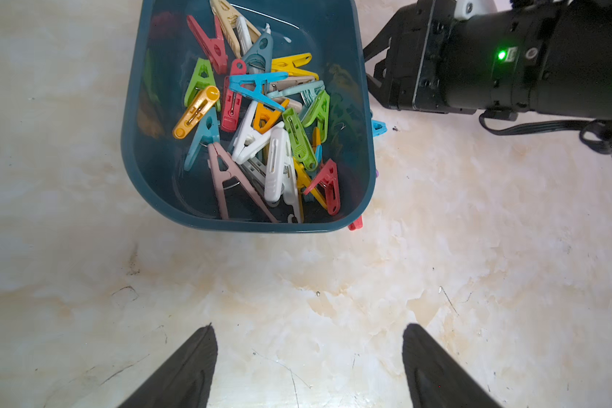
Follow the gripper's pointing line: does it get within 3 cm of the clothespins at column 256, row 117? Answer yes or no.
no

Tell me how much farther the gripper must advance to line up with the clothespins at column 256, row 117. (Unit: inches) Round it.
around 6 in

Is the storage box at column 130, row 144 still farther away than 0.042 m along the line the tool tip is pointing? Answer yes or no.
yes

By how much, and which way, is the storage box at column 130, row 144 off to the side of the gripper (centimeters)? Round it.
9 cm to the left

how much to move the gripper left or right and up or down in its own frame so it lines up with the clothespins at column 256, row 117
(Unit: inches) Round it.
2 in to the left, then 2 in up

